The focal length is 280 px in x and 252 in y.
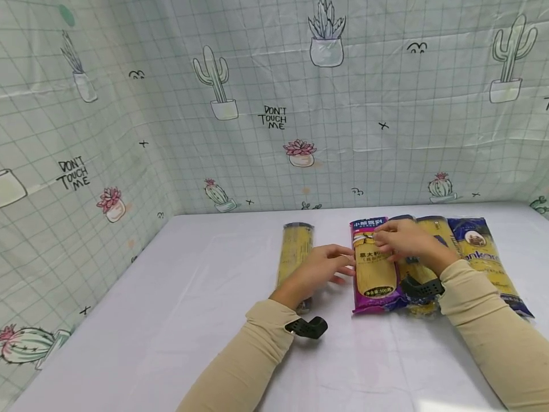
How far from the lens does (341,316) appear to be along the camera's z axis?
0.481 meters

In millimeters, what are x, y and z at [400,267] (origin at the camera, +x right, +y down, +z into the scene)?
(246, 135, 530)

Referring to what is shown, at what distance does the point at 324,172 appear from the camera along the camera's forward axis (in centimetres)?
73.3

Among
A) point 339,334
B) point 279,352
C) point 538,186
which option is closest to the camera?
point 279,352

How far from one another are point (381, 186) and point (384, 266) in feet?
0.937

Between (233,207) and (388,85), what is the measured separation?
537mm

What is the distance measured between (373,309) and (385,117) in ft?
1.479

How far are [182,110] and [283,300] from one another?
549 mm

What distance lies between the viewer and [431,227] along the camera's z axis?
24.11 inches

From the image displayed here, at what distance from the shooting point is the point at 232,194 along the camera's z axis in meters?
0.826

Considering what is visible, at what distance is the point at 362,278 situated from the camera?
523 millimetres

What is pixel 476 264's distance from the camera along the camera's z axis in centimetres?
50.3

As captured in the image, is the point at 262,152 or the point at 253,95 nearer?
the point at 253,95

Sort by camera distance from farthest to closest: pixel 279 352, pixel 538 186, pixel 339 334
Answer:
pixel 538 186
pixel 339 334
pixel 279 352

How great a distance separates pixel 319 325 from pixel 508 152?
605 millimetres

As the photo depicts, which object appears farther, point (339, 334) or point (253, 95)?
point (253, 95)

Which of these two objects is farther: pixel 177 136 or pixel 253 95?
pixel 177 136

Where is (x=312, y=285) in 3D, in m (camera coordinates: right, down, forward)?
(0.061, 0.140, 0.441)

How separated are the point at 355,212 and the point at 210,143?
1.427 feet

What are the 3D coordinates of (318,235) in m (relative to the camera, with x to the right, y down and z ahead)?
(0.114, 0.083, 0.707)

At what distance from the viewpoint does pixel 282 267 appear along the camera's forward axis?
1.898 ft

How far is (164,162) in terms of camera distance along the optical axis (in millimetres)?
778

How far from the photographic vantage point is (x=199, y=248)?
717 millimetres
